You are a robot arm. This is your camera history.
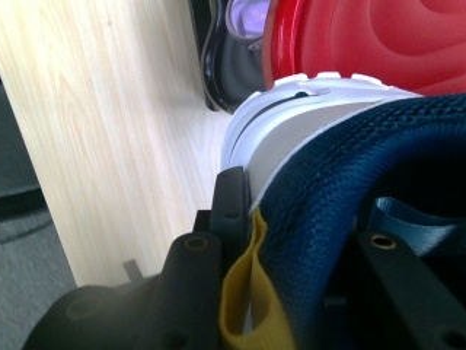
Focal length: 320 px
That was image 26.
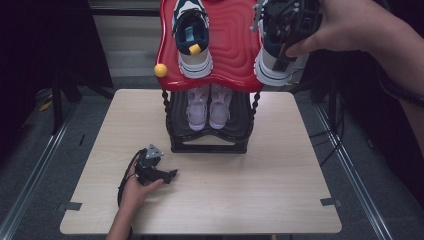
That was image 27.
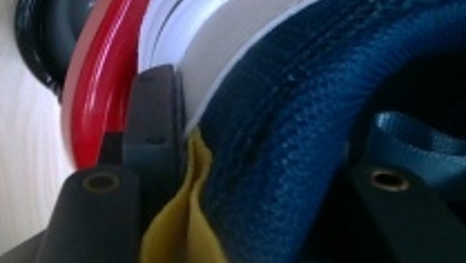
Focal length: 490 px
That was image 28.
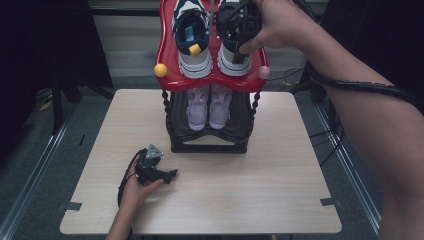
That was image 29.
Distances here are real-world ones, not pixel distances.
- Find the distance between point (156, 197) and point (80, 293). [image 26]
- roughly 460 mm
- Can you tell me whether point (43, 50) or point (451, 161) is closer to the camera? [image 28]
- point (451, 161)
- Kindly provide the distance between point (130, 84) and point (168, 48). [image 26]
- roughly 75 mm
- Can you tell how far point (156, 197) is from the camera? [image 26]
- roughly 515 mm
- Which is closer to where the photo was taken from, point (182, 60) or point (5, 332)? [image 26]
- point (182, 60)
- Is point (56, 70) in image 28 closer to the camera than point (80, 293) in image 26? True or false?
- false
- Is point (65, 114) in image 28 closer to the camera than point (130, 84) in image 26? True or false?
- true
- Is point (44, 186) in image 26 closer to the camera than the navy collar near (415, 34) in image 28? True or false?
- false
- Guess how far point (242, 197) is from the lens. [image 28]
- roughly 76 mm
